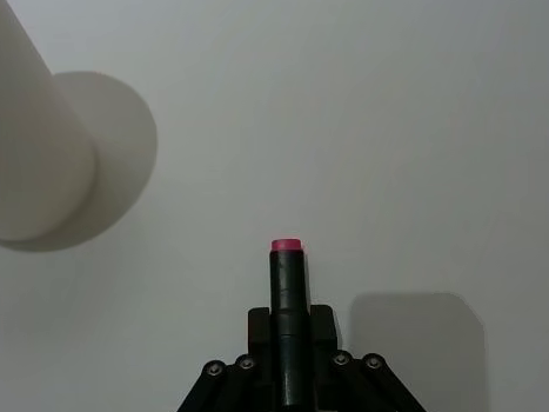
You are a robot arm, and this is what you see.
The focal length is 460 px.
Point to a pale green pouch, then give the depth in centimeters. Not in view
